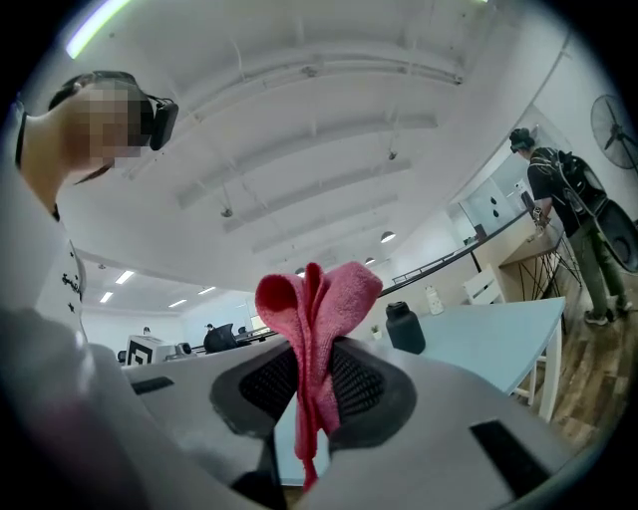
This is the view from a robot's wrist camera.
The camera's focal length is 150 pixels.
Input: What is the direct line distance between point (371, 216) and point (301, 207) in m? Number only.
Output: 2.84
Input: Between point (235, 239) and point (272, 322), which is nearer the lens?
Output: point (272, 322)
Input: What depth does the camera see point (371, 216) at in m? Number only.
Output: 5.32
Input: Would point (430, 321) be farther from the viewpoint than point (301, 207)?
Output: No.
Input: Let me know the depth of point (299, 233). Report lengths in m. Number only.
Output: 4.73
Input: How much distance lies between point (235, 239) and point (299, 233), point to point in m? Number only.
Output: 1.94
